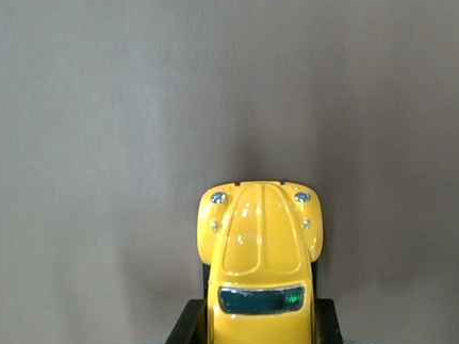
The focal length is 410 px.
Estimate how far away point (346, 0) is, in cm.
16.2
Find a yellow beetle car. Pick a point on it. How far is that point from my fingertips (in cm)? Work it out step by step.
Where the fingertips would meet: pixel (259, 321), depth ≈ 16.4 cm
Yellow beetle car: pixel (259, 229), depth ≈ 13.7 cm
Ahead = object depth − fingertip depth = 13.7 − 16.4 = -2.7 cm
Right of the fingertips ≈ 0.2 cm
Down from the fingertips ≈ -4.1 cm
Straight-line distance = √(ahead² + right² + down²) = √((-2.7)² + 0.2² + (-4.1)²) = 4.9 cm
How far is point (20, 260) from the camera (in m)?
0.158
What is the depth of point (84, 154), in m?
0.157
